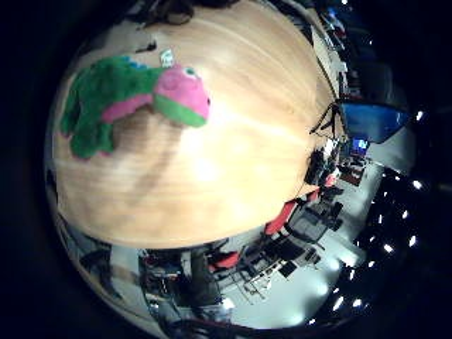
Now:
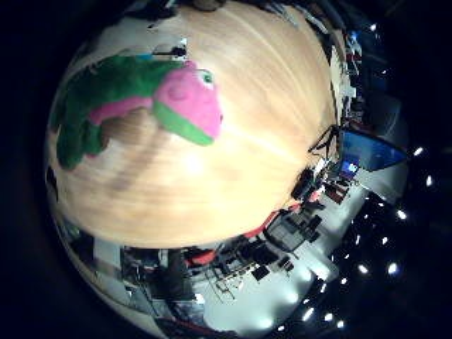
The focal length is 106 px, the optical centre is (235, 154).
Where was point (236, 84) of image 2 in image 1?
[221, 76]
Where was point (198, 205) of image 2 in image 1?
[208, 196]
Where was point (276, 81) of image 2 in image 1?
[258, 67]
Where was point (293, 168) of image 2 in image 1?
[299, 150]
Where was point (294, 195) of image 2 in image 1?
[308, 180]
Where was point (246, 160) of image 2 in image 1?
[247, 144]
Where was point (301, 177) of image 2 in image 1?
[311, 160]
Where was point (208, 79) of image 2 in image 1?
[190, 72]
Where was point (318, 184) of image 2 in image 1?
[331, 167]
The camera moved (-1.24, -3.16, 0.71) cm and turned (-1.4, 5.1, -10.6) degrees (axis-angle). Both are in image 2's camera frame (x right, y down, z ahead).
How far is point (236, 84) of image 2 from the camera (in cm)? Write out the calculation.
In image 1: (221, 76)
Lens distortion: too large to triangulate
Estimated depth ≈ 13.0 cm
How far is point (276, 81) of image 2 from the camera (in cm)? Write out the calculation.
In image 1: (258, 67)
Lens distortion: too large to triangulate
Estimated depth ≈ 15.9 cm
